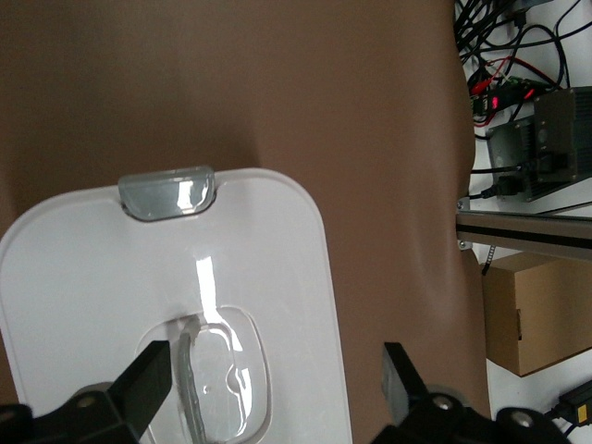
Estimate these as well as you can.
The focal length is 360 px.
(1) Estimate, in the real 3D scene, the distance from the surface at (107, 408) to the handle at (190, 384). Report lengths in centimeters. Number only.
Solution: 17.7
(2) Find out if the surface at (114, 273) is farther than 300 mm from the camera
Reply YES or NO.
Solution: NO.
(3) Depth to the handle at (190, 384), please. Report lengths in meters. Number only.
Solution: 0.265
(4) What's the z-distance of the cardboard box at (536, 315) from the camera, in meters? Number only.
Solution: 0.539
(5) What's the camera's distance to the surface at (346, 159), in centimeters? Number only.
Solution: 47.0
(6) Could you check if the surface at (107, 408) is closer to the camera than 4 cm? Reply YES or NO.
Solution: NO.
